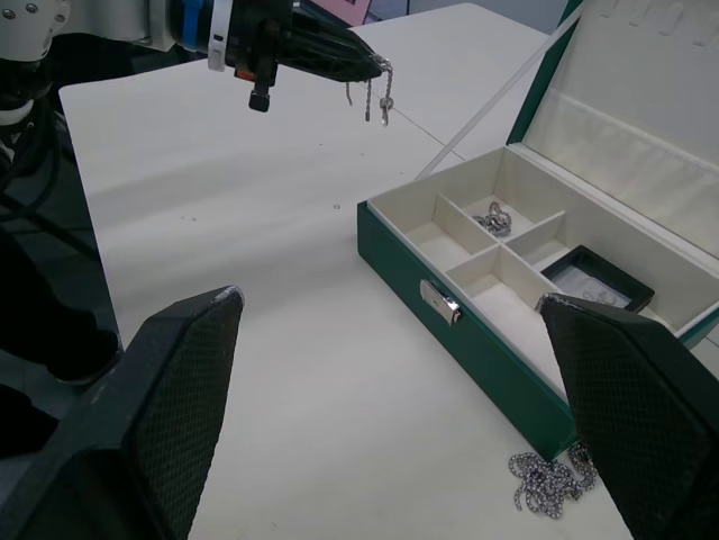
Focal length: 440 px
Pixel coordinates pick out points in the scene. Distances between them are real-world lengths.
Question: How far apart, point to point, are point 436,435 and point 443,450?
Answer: My estimate is 1.0 centimeters.

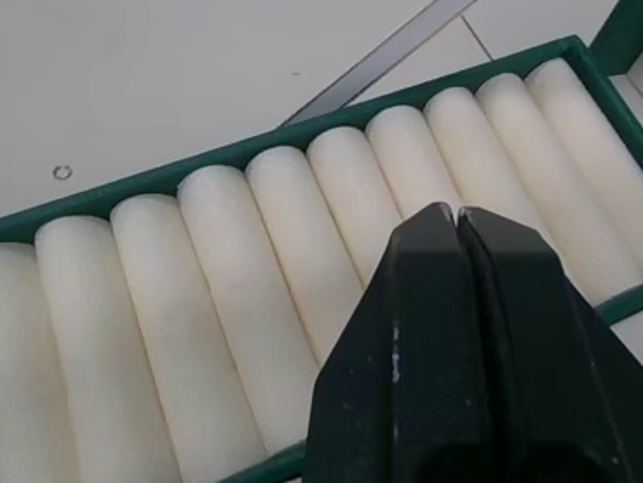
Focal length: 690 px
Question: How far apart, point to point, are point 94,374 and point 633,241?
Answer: My estimate is 11.2 centimeters.

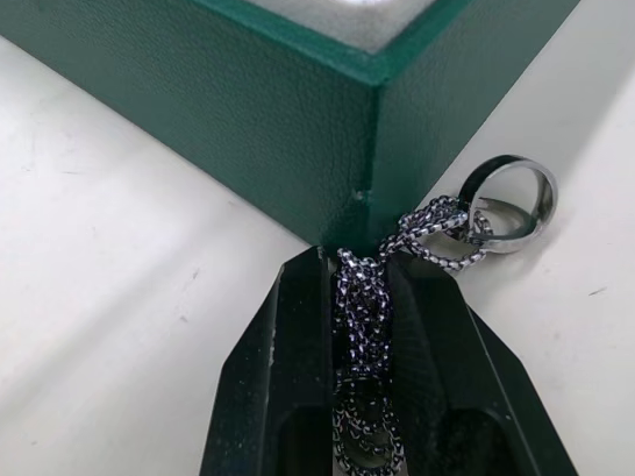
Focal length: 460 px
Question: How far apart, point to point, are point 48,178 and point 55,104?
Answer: My estimate is 2.9 centimeters.

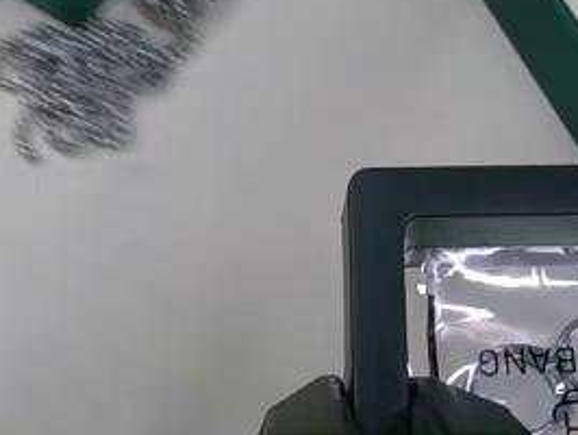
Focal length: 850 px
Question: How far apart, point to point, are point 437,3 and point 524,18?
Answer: My estimate is 2.3 centimeters.

